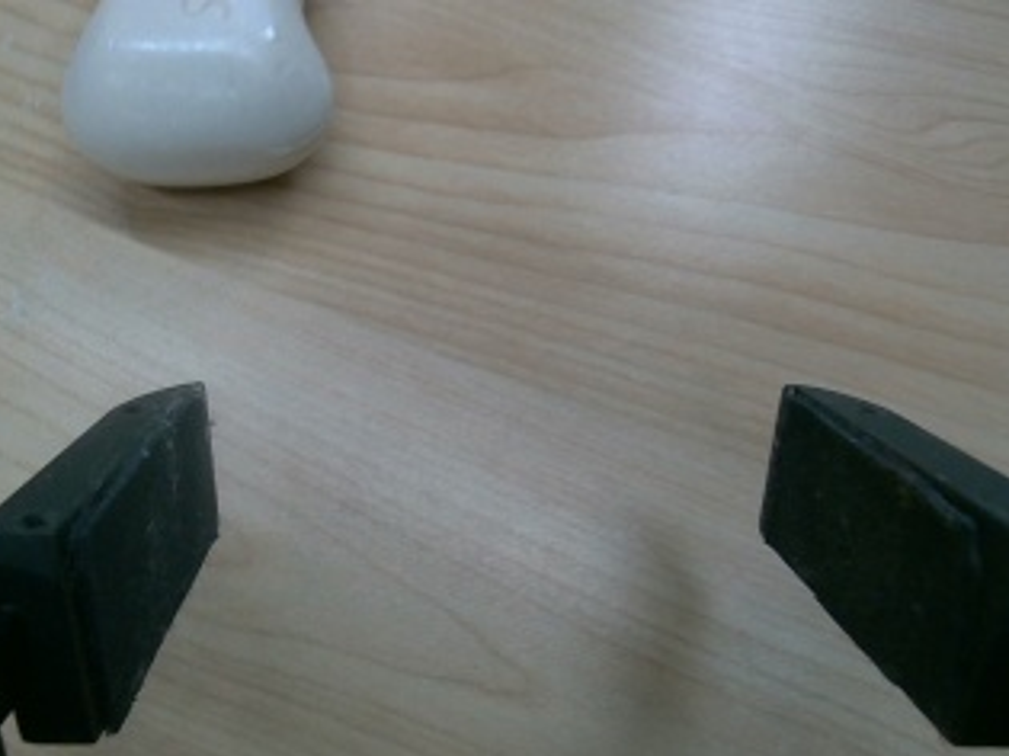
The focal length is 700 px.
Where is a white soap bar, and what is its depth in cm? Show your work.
Pixel: (196, 88)
Endpoints: (65, 92), (331, 92)
Size in the image = 331 - 65 = 266 px
Real size ≈ 4.8 cm
Distance from the camera = focal length × real size / size in the image = 700 × 4.8 / 266 = 12.6 cm
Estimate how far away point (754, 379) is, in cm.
13.1
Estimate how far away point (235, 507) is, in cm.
11.6
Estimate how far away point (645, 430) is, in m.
0.125
